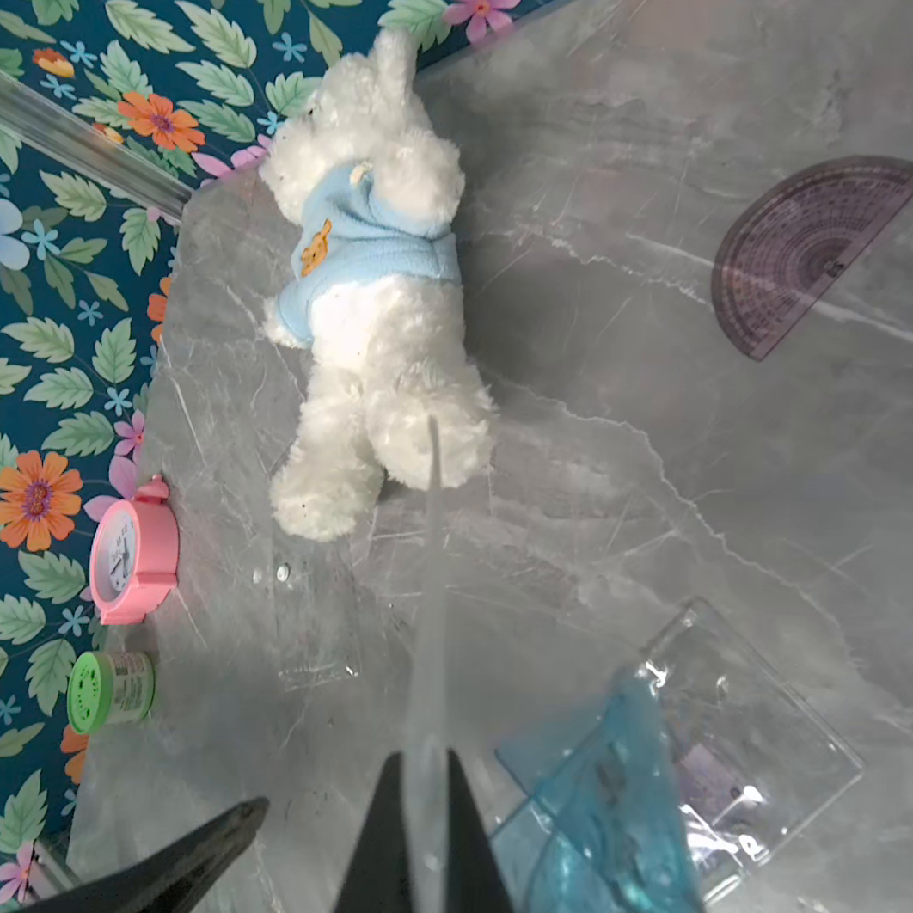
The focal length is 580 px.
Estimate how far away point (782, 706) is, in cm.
25.3
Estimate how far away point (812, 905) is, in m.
0.235
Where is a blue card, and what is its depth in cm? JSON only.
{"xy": [615, 809], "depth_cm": 28.7}
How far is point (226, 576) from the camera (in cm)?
52.5
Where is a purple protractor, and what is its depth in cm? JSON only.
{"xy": [802, 257], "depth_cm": 28.0}
